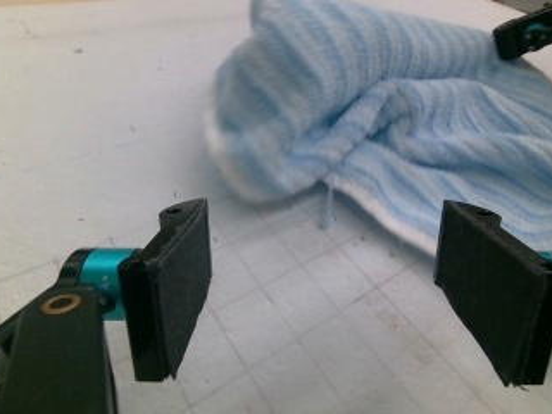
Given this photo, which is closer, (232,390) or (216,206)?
(232,390)

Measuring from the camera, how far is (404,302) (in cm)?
14.4

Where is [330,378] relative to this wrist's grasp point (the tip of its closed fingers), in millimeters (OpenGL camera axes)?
(4, -48, -7)

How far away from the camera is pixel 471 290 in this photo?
0.282 feet

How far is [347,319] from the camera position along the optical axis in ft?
0.446

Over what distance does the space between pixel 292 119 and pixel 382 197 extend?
58 mm

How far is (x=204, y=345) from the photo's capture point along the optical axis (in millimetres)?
124

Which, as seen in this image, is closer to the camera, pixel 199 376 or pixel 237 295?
pixel 199 376

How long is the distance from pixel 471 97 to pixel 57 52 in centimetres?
26.8

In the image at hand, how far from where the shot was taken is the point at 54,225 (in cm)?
15.3

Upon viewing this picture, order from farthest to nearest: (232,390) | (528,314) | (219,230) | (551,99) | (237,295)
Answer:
(551,99)
(219,230)
(237,295)
(232,390)
(528,314)

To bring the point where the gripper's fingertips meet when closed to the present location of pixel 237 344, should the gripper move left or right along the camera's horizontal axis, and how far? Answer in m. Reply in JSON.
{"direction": "left", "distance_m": 0.026}

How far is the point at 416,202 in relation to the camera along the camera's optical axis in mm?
183

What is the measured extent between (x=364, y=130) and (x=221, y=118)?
0.073 m

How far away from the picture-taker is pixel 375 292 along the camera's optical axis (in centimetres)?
14.6

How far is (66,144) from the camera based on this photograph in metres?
0.189

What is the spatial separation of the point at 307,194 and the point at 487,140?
0.103 meters

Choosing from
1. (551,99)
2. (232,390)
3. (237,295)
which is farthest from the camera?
(551,99)

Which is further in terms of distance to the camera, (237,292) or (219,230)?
(219,230)

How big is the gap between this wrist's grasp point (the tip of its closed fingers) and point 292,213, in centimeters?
5.9

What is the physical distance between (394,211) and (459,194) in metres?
0.041

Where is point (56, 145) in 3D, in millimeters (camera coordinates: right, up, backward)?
(-108, 30, -187)

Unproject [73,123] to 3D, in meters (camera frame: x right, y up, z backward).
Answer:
(-0.107, 0.044, -0.202)

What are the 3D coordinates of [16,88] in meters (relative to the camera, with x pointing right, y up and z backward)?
(-0.148, 0.068, -0.218)

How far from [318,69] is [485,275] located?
12.5 cm

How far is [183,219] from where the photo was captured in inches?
3.46

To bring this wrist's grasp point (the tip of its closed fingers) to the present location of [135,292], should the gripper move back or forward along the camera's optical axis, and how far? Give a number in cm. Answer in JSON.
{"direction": "back", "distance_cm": 4.4}
